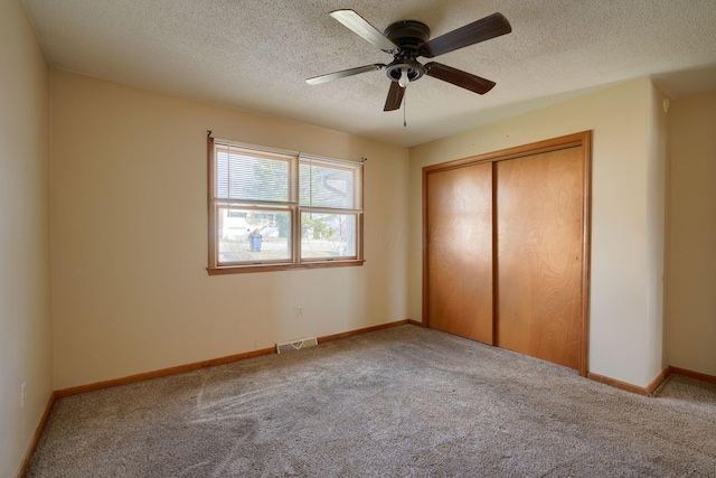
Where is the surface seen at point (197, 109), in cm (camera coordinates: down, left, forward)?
(-118, 146, 297)

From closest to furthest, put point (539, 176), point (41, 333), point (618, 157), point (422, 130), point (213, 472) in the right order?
point (213, 472), point (41, 333), point (618, 157), point (539, 176), point (422, 130)

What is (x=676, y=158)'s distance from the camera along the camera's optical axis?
288 centimetres

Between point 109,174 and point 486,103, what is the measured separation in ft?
10.7

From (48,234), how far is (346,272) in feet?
8.77

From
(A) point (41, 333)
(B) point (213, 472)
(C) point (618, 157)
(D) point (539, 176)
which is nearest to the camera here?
(B) point (213, 472)

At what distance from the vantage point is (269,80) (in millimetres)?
2562

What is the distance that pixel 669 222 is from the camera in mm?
2883

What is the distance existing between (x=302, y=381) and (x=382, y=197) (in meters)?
2.46

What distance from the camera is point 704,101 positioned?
2.75 meters

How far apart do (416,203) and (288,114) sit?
6.74 feet

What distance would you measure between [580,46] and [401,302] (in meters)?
3.32

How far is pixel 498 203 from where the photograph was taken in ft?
11.8

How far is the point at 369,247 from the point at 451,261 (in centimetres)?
103

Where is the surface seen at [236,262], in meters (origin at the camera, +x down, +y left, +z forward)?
(0.23, 1.20, 3.21)

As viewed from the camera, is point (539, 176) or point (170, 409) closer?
point (170, 409)

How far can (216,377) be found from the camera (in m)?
2.79

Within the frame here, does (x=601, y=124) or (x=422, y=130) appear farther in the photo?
(x=422, y=130)

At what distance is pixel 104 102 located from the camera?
101 inches

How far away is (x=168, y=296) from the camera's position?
2836 millimetres

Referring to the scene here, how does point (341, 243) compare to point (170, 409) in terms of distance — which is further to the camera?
point (341, 243)

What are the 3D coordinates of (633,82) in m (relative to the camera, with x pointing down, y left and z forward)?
(-1.22, -2.15, 2.54)

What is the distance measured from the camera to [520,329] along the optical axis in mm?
3402
